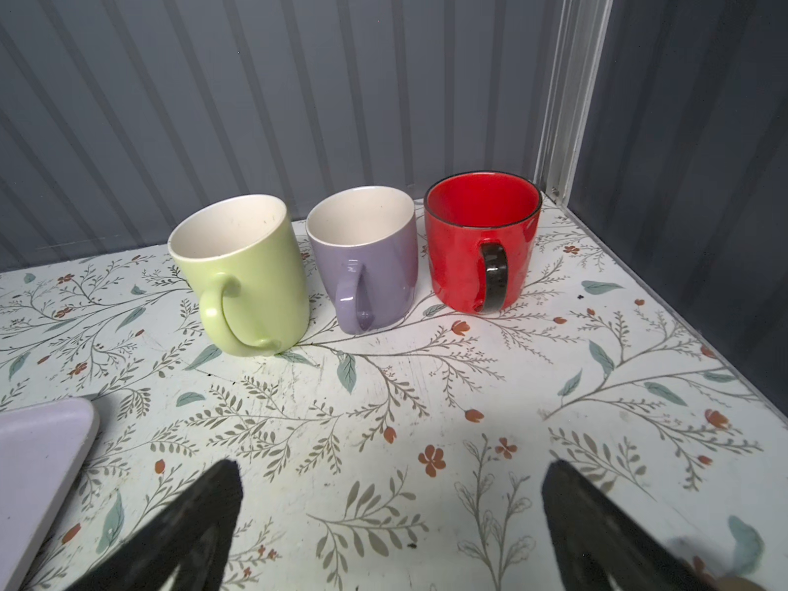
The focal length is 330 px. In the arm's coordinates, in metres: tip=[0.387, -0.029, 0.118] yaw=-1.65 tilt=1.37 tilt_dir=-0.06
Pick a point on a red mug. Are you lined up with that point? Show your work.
Red mug: at (483, 208)
Going straight down, the gripper lands at: (410, 585)
Error right in the picture ≈ 0.083 m
Error up in the picture ≈ 0.235 m
Picture right, in the arm's axes = (cos(yaw), sin(yaw)) = (cos(-1.65), sin(-1.65)) = (-0.079, -0.997)
Picture up, in the arm's axes = (-sin(yaw), cos(yaw)) = (0.997, -0.079)
Move = error right × picture right + error up × picture up = 0.083 × (-0.079, -0.997) + 0.235 × (0.997, -0.079) = (0.228, -0.101) m
Goal = tip + move = (0.387, -0.029) + (0.228, -0.101) = (0.615, -0.130) m
Length of the move = √(0.228² + (-0.101)²) = 0.249 m
Lined up (within 0.02 m)? 0.249 ≥ 0.02, so no
